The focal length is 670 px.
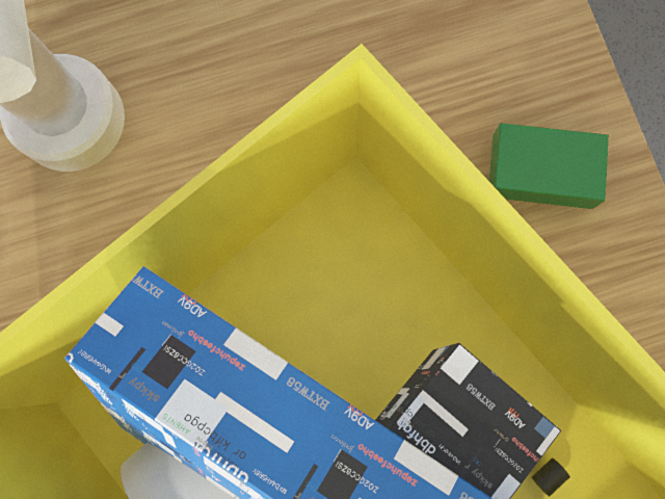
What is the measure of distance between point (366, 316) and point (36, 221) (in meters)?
0.263

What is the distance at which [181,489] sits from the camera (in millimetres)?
385

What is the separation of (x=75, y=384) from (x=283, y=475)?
0.884 ft

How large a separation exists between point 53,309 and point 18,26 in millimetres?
162

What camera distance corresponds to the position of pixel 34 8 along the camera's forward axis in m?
0.552

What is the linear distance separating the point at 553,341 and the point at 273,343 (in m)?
0.198

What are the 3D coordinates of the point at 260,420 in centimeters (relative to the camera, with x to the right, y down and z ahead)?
(-3.0, 7.2, 28.3)

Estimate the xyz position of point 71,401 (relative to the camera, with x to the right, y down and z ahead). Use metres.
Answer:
(-0.191, 0.111, 0.493)

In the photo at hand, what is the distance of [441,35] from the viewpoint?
1.773ft

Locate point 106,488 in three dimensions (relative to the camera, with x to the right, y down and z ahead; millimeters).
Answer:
(-154, 163, 462)

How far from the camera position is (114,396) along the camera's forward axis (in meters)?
0.292

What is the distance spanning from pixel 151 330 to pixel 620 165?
39.2cm

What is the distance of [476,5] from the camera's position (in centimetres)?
54.5

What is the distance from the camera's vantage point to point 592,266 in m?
0.505

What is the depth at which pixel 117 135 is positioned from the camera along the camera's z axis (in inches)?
20.55

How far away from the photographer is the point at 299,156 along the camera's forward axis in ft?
1.384

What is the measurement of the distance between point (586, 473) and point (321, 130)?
0.306 metres

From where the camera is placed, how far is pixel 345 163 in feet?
1.698
